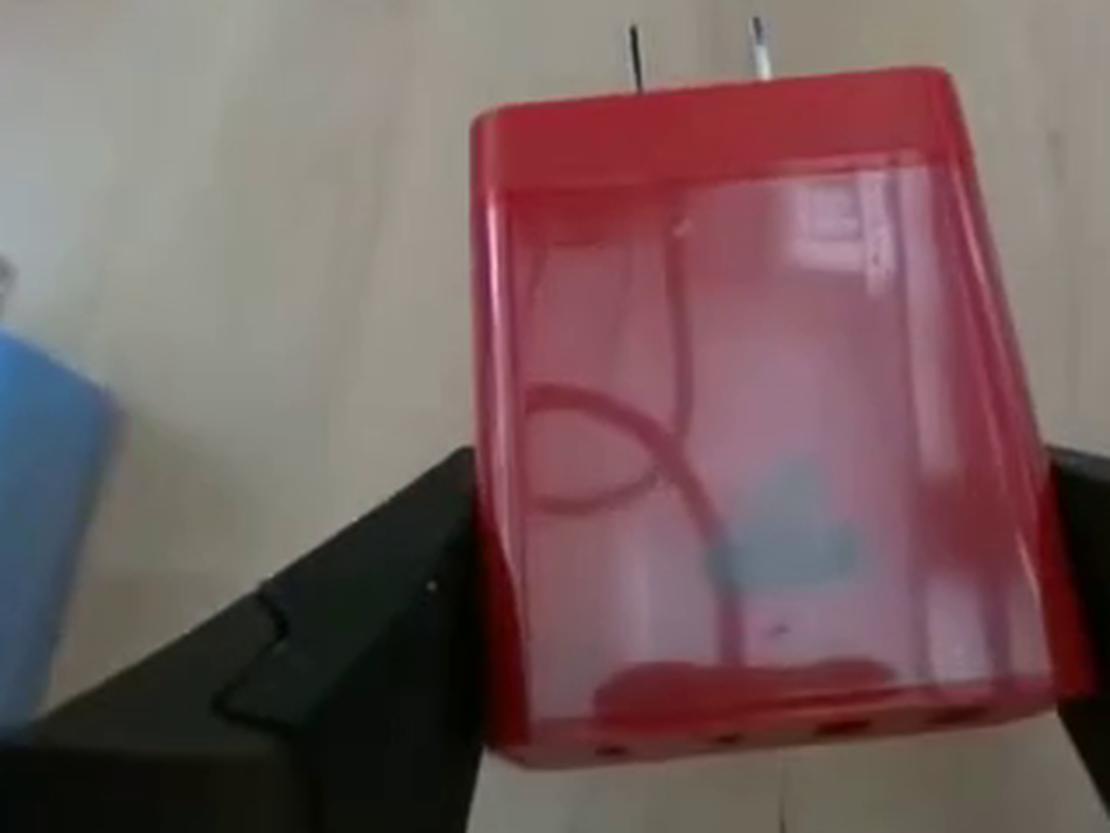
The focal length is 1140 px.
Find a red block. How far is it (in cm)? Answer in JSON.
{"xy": [779, 572], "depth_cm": 8.4}
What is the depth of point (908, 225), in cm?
9.4
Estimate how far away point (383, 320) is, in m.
0.162
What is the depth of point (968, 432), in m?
0.088
